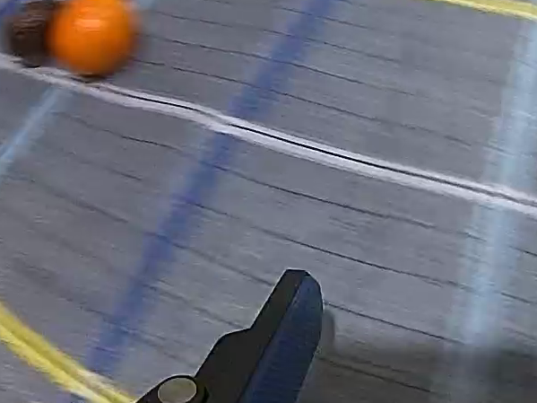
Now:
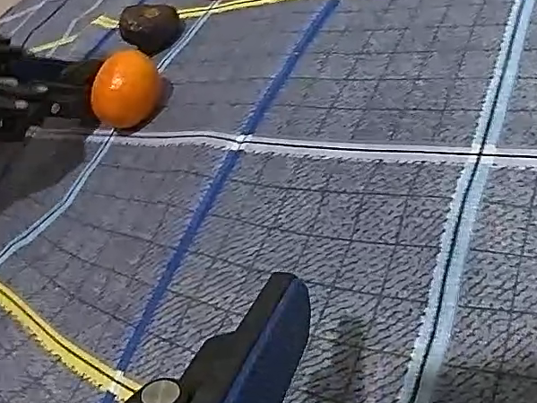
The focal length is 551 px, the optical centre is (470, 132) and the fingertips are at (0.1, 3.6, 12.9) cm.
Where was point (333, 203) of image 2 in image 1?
[340, 217]
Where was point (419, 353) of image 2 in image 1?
[440, 388]
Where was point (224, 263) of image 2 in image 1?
[216, 264]
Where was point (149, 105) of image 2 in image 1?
[121, 56]
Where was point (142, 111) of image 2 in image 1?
[114, 61]
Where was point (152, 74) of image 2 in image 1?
[125, 19]
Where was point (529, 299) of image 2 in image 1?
out of view
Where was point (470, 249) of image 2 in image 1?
[490, 290]
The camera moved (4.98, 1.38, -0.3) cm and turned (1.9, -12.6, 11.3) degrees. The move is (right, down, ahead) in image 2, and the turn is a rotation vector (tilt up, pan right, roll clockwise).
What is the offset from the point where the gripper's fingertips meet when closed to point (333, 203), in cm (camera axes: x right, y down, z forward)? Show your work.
Same point in image 1: (340, 217)
Lens distortion: small
Corrected for the turn = (340, 217) rotated by (-1.9, 12.6, -11.3) degrees = (483, 245)
Parallax in x = 483 - 333 = 150 px
Pixels from centre = 483 - 470 = 13 px
Depth = (focal length · move right - pixels from centre · move ahead) / parallax = (551 · 4.98 - 13 · (-0.3)) / 150 = (2743.98 - (-3.9)) / 150 = 2747.88 / 150 = 18.3 cm
Right of the camera ≈ -4.7 cm
Down from the camera ≈ 2.4 cm
Offset = (right, down, depth) - fingertips = (-4.7, 2.4, 18.3) - (0.1, 3.6, 12.9) = (-4.8, -1.2, 5.4) cm
Between the fingers? no
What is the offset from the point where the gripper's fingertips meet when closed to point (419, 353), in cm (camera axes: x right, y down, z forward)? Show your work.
Same point in image 1: (440, 388)
Lens distortion: large, but it has little effect on this depth
Corrected for the turn = (440, 388) rotated by (-1.9, 12.6, -11.3) degrees = (617, 405)
Parallax in x = 617 - 419 = 198 px
Pixels from centre = 617 - 470 = 147 px
Depth = (focal length · move right - pixels from centre · move ahead) / parallax = (551 · 4.98 - 147 · (-0.3)) / 198 = (2743.98 - (-44.1)) / 198 = 2788.08 / 198 = 14.1 cm
Right of the camera ≈ -1.4 cm
Down from the camera ≈ 5.9 cm
Offset = (right, down, depth) - fingertips = (-1.4, 5.9, 14.1) - (0.1, 3.6, 12.9) = (-1.5, 2.3, 1.2) cm
Between the fingers? no
